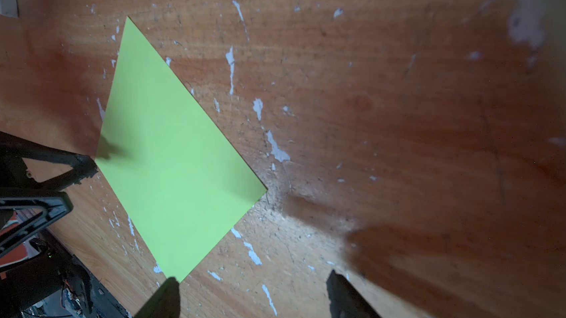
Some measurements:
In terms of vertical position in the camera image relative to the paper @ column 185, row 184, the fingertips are further down.
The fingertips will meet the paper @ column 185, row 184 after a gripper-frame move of 5.0 centimeters to the left, 0.3 centimeters up and 7.2 centimeters forward.
